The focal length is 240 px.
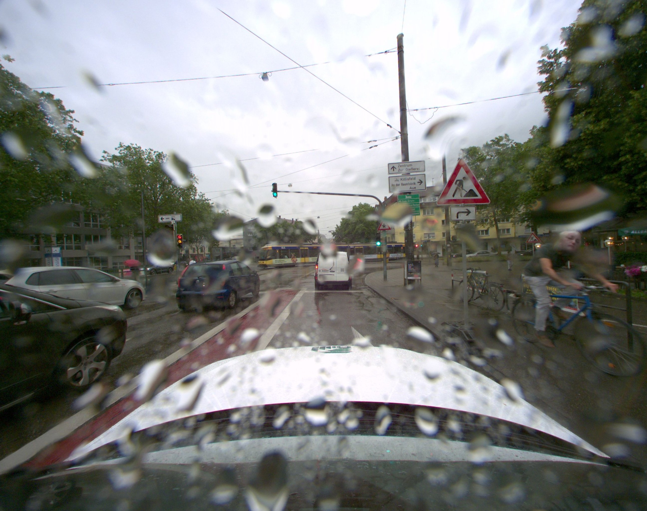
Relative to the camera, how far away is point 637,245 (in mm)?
19768

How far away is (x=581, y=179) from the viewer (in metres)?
13.9

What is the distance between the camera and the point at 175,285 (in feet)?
22.3

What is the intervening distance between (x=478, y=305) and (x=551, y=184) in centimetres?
1453

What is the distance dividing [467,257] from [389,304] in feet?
103

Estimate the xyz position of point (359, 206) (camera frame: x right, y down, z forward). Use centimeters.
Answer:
(158, -238, 1224)

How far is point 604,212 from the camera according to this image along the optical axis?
46.2 ft

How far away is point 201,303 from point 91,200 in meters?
40.6

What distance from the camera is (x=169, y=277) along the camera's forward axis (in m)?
6.83

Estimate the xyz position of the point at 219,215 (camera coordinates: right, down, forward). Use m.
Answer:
(-32.72, -11.54, 72.94)

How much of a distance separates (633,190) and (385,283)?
1272 centimetres

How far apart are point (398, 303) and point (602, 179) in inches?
594

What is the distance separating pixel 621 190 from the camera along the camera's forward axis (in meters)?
12.1

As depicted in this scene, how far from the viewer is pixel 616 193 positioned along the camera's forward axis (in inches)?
520

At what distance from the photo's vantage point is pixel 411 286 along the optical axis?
11.6 meters

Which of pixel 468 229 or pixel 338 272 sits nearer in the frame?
pixel 338 272

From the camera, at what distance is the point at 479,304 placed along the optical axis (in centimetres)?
681

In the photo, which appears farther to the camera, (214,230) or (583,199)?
(214,230)

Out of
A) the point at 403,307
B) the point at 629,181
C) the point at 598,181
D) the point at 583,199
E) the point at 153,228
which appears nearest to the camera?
the point at 403,307

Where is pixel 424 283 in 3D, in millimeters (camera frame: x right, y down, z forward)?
(5085, 1521, 12748)

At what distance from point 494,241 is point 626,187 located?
1774 inches

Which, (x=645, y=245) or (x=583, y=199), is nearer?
(x=583, y=199)

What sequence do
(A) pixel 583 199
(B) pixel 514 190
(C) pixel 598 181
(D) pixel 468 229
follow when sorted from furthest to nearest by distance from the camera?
(D) pixel 468 229
(B) pixel 514 190
(A) pixel 583 199
(C) pixel 598 181
